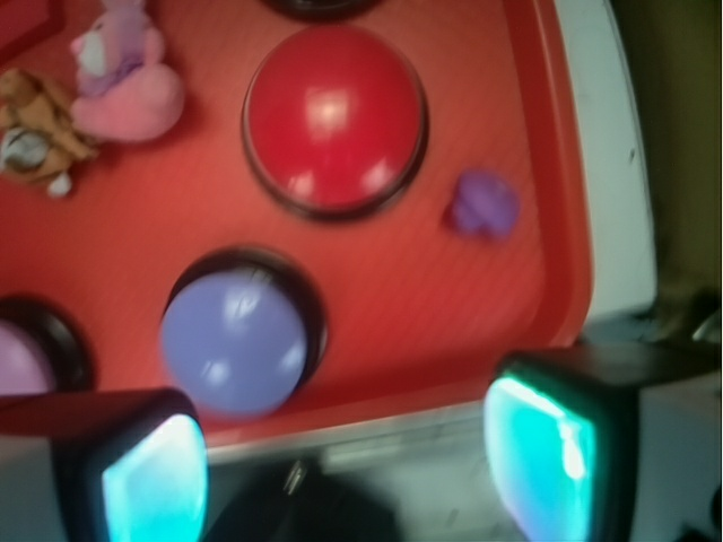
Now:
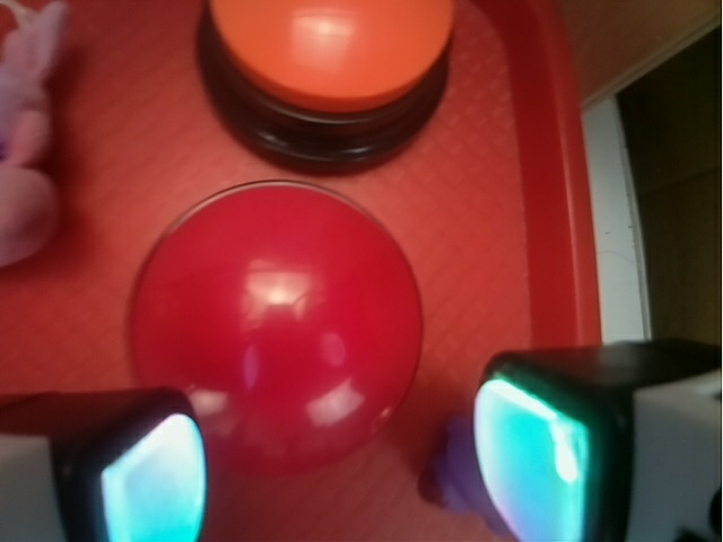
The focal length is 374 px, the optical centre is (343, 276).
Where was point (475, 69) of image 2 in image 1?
out of view
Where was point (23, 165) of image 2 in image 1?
[158, 62]
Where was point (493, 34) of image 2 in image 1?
out of view
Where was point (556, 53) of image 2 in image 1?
out of view
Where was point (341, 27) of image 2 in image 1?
out of view
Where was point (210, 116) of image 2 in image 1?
[254, 0]
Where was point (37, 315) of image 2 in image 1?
[188, 162]
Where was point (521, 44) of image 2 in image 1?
out of view
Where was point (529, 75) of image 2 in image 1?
out of view
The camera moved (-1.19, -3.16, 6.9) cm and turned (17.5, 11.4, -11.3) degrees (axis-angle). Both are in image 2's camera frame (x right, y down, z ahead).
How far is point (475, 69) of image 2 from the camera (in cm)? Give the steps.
Same point in image 1: out of view, so can't triangulate
Estimated depth ≈ 14.2 cm
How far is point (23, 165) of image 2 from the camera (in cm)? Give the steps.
Same point in image 1: (158, 62)
Lens distortion: too large to triangulate
Estimated depth ≈ 9.2 cm
